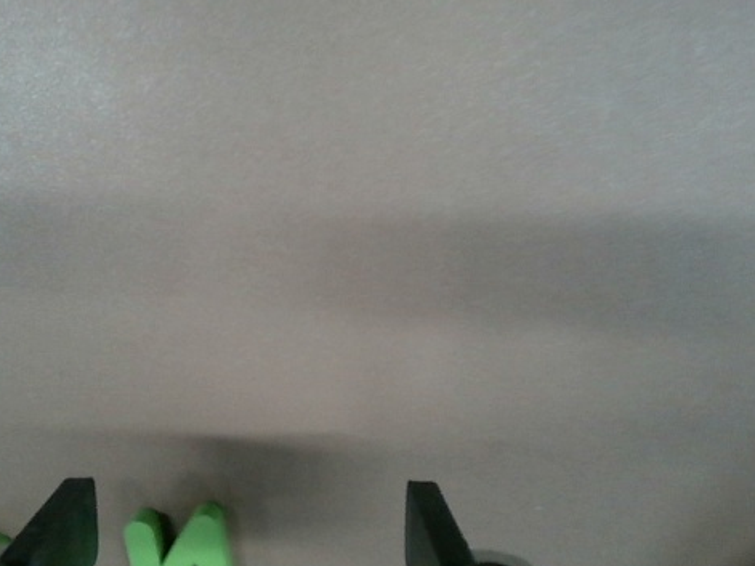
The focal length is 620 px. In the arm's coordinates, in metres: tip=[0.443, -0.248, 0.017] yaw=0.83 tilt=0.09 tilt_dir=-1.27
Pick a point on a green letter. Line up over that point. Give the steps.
Green letter: pixel (199, 550)
Where the gripper would land: (259, 475)
Offset right in the picture ≈ -0.018 m
Offset up in the picture ≈ -0.022 m
Picture right, in the arm's axes = (cos(yaw), sin(yaw)) = (cos(0.83), sin(0.83)) = (0.675, 0.738)
Picture up, in the arm's axes = (-sin(yaw), cos(yaw)) = (-0.738, 0.675)
Move = offset right · picture right + offset up · picture up = -0.018 · (0.675, 0.738) + (-0.022) · (-0.738, 0.675) = (0.004, -0.028) m
Target = tip + move = (0.443, -0.248) + (0.004, -0.028) = (0.447, -0.276) m
Distance to move = √(0.004² + (-0.028)²) = 0.028 m
Lined up to begin with (within 0.02 m)? 0.028 ≥ 0.02, so no
